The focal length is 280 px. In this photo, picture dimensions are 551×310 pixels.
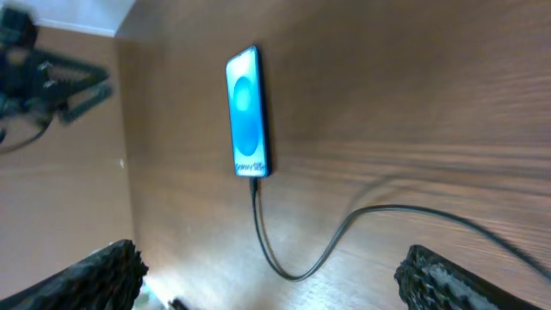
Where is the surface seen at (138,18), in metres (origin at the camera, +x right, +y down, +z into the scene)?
(-0.351, -0.353, 0.721)

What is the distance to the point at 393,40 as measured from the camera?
0.218 m

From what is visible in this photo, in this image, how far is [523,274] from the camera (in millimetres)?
169

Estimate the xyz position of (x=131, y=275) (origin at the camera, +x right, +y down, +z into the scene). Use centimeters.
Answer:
(-4.7, 4.0, 9.2)

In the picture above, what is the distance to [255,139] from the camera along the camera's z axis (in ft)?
1.148

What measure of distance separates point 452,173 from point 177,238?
1.838ft

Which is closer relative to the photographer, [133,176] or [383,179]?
[383,179]

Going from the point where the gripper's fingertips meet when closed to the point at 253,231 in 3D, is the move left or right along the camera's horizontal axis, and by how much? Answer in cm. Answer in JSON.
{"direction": "left", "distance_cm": 2.7}

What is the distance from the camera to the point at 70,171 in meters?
0.824

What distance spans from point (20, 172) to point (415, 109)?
974 millimetres

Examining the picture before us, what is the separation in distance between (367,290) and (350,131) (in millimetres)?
146

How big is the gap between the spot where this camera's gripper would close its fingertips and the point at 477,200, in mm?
161

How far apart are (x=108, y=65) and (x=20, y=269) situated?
0.653 metres

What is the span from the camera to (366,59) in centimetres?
23.6

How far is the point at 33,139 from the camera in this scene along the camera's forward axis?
0.773 m

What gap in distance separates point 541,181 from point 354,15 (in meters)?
0.180

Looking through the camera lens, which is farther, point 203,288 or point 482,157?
point 203,288

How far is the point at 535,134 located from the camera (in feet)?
0.521

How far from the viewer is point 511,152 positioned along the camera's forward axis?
6.59 inches

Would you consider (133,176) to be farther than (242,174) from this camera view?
Yes

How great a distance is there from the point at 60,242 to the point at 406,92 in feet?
3.263

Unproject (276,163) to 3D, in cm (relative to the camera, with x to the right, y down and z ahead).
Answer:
(0.4, 1.1, 33.6)

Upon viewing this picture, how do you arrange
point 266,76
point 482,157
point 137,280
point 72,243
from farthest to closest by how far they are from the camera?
point 72,243 → point 266,76 → point 482,157 → point 137,280

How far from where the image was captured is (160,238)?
707 millimetres

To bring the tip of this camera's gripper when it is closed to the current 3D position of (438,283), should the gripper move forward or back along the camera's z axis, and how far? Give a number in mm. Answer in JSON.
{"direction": "back", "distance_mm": 20}

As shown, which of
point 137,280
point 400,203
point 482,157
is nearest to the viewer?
point 137,280

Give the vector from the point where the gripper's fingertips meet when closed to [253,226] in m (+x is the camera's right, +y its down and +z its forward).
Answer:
(-0.027, 0.065, 0.289)
